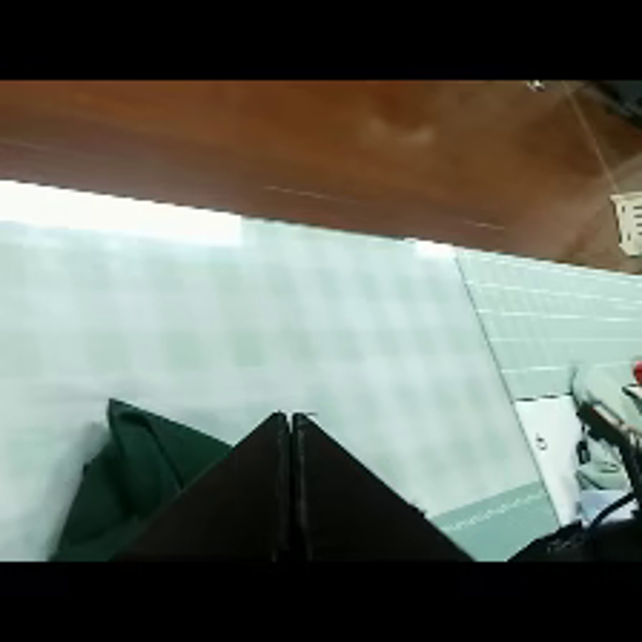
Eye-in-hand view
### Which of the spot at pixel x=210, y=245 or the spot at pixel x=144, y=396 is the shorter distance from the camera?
spot at pixel x=144, y=396

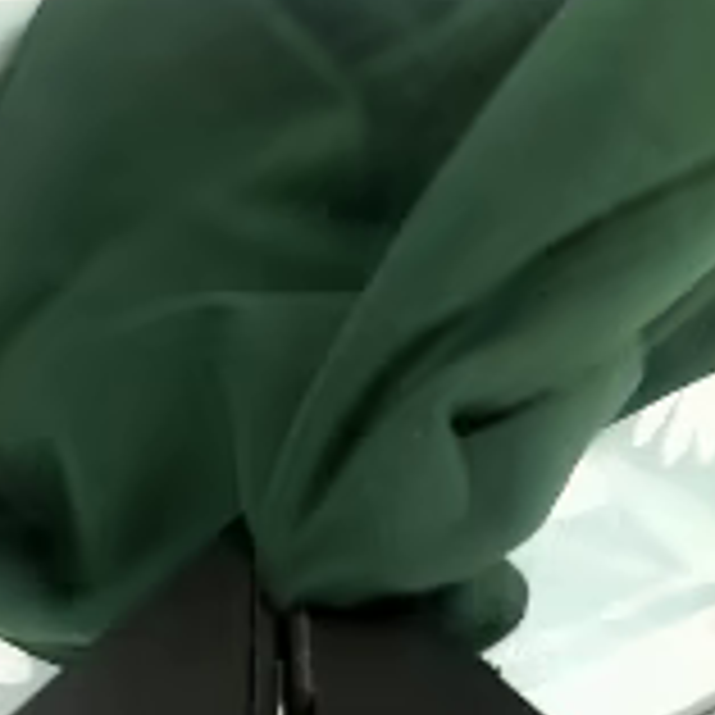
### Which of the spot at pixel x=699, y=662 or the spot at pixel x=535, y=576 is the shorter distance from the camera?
spot at pixel x=535, y=576

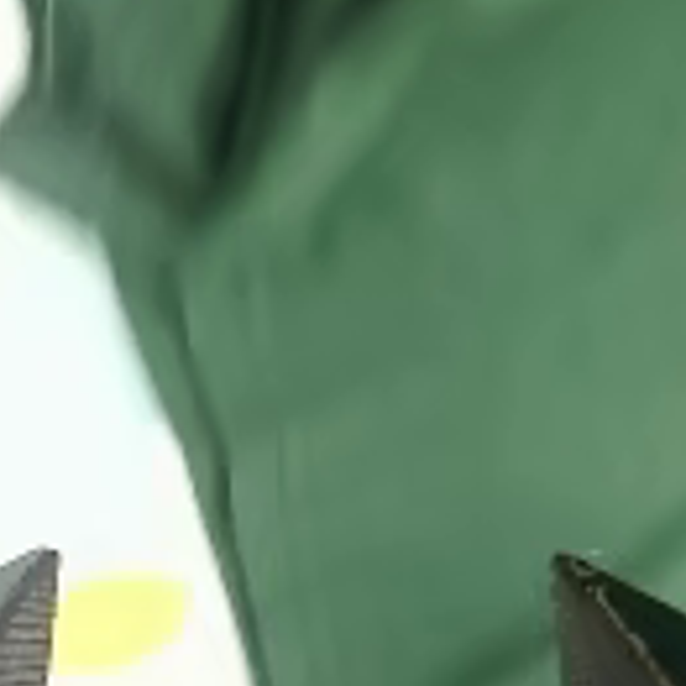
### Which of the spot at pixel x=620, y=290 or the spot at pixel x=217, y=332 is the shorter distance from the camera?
spot at pixel x=217, y=332

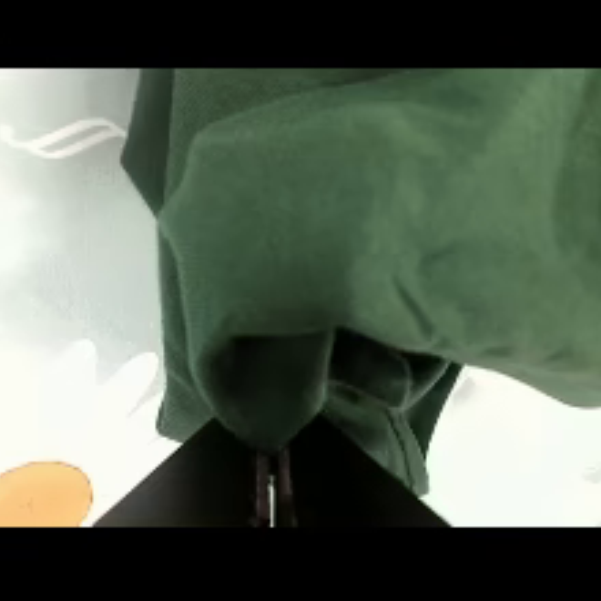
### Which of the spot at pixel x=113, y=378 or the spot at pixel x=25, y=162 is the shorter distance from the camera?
spot at pixel x=25, y=162

